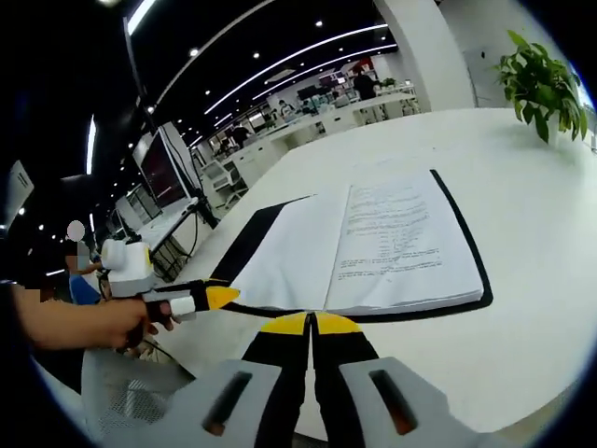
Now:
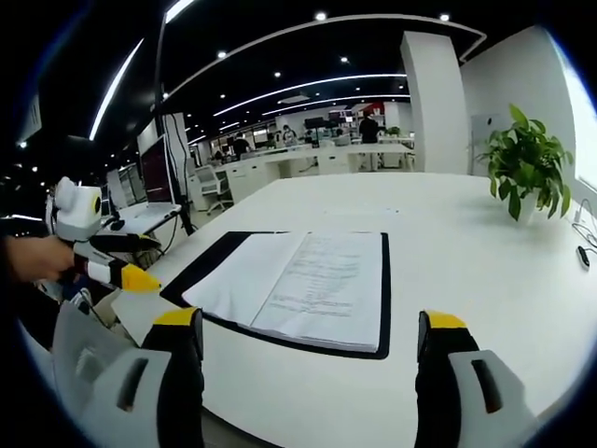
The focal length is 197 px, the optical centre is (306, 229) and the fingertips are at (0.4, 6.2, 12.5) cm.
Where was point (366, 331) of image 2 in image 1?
[467, 276]
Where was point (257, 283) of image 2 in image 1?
[314, 254]
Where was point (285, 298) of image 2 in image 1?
[357, 262]
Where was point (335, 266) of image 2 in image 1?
[398, 212]
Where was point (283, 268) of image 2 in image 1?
[339, 229]
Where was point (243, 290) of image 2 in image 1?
[300, 267]
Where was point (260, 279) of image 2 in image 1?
[316, 248]
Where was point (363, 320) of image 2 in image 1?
[458, 264]
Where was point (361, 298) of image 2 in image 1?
[444, 240]
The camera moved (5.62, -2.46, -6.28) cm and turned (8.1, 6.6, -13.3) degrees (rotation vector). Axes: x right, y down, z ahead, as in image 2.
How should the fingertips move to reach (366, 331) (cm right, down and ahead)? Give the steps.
Same point in image 1: (467, 276)
Lens distortion: too large to triangulate
Estimated depth ~ 22.3 cm
Right of the camera ~ 7.8 cm
Down from the camera ~ 13.3 cm
From the fingertips = (right, down, depth) - fingertips = (7.8, 13.3, 22.3) - (0.4, 6.2, 12.5) = (7.4, 7.1, 9.8) cm
Between the fingers? no
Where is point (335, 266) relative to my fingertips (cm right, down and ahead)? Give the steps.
Same point in image 1: (398, 212)
Lens distortion: too large to triangulate
Estimated depth ~ 36.4 cm
Right of the camera ~ 5.4 cm
Down from the camera ~ 7.1 cm
From the fingertips = (right, down, depth) - fingertips = (5.4, 7.1, 36.4) - (0.4, 6.2, 12.5) = (5.0, 0.9, 23.9) cm
Between the fingers? no
